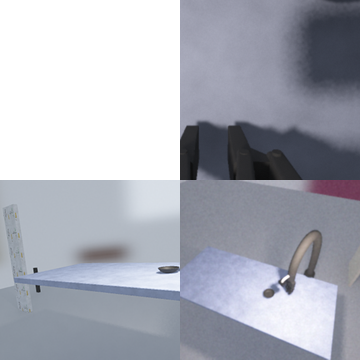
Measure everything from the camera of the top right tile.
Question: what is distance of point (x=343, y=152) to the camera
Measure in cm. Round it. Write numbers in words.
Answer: Eighteen centimetres

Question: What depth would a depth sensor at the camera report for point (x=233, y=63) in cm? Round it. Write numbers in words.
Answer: Fifteen centimetres

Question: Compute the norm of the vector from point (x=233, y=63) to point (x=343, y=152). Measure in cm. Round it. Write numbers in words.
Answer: Ten centimetres

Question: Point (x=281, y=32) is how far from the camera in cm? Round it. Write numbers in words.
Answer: Sixteen centimetres

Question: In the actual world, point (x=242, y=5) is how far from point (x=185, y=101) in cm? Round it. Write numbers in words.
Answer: Seven centimetres

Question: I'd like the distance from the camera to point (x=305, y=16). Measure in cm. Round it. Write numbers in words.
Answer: Sixteen centimetres

